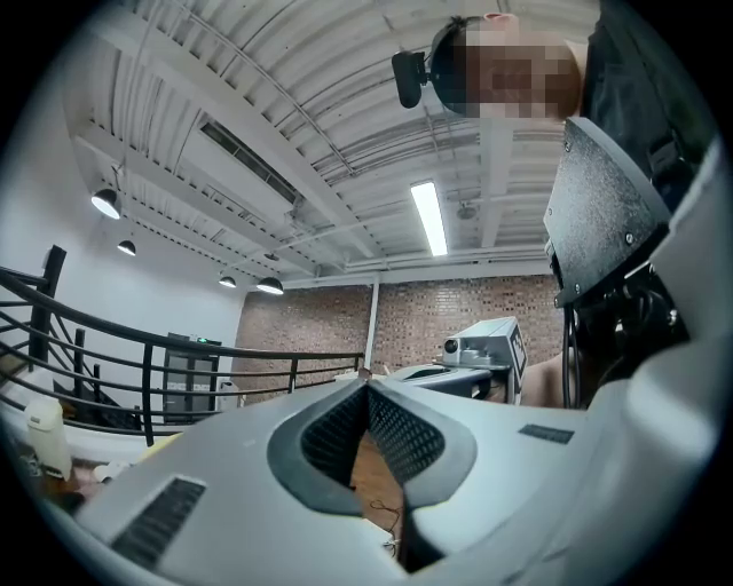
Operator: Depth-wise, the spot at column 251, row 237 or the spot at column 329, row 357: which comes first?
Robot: the spot at column 329, row 357
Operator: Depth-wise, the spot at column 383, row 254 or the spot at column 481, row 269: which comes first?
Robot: the spot at column 481, row 269
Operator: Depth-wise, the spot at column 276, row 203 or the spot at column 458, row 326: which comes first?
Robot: the spot at column 276, row 203
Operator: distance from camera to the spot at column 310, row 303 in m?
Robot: 6.15 m
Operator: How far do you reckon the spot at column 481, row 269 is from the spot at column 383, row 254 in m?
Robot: 2.68 m
